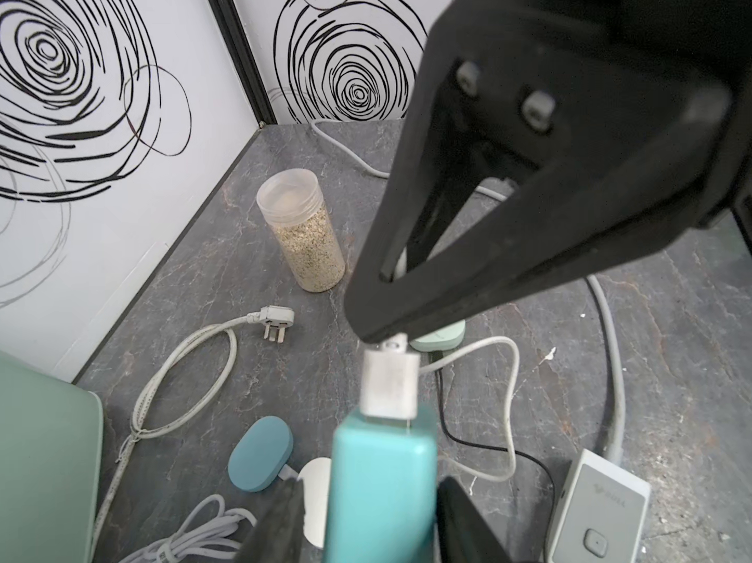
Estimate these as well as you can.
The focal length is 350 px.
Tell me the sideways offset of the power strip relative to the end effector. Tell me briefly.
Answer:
Close to 15.0 cm right.
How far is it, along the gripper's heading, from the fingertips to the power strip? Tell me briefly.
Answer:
7.7 cm along the approach axis.
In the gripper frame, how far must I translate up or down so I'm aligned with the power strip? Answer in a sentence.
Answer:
Go 14.3 cm down.
